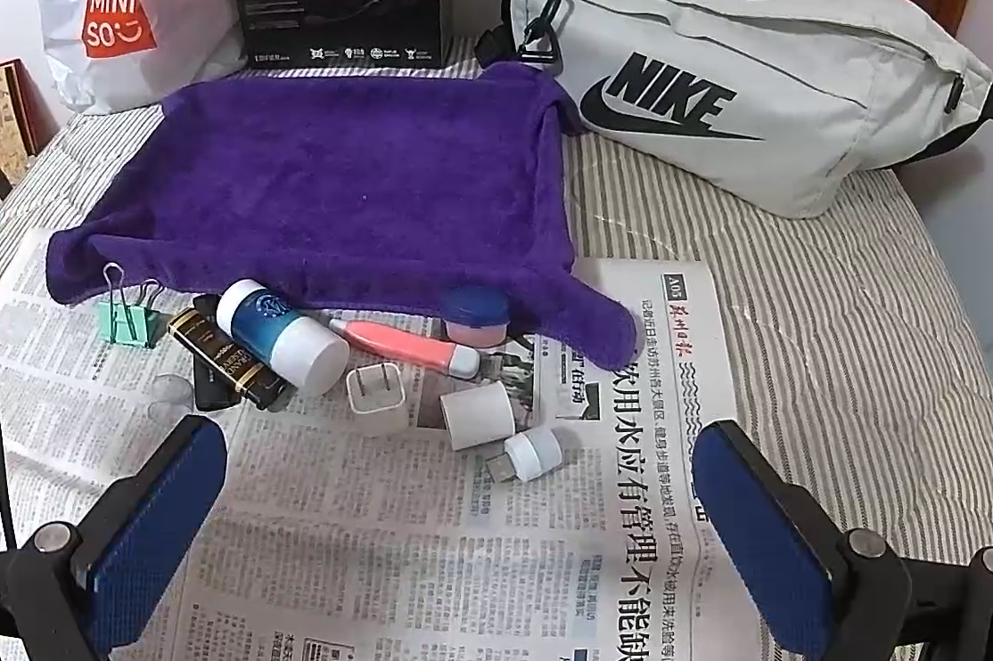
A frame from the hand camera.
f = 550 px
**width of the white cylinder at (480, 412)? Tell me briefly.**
Just about 3 centimeters.

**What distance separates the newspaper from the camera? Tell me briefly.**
Roughly 20 centimeters.

